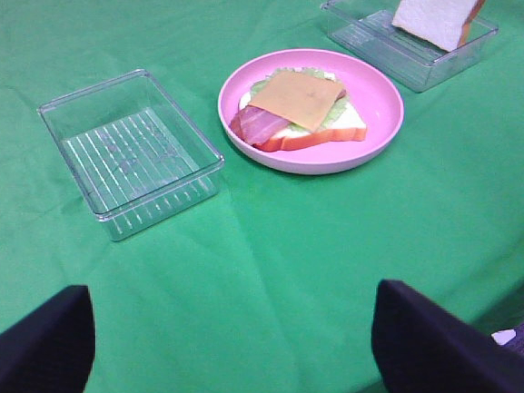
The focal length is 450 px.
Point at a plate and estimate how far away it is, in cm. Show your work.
Pixel: (375, 97)
Edge pixels: (218, 111), (403, 111)
Span in pixels = 403 - 218 = 185 px
Real span ≈ 20.9 cm
Distance = focal length · real span / span in pixels = 450 · 20.9 / 185 = 50.8 cm
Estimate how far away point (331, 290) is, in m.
0.396
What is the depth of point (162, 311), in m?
0.388
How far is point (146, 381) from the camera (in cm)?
35.1
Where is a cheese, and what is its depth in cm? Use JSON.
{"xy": [299, 97], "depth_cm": 52.3}
